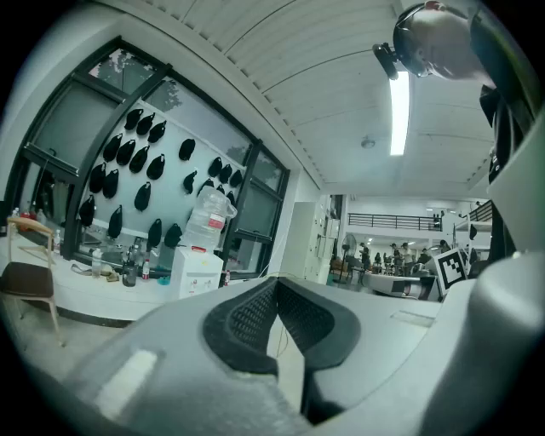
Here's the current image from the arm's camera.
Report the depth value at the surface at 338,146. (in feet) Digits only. 6.6
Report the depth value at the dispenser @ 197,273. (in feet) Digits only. 2.5
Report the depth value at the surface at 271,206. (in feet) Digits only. 7.7
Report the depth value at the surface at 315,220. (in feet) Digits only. 6.9
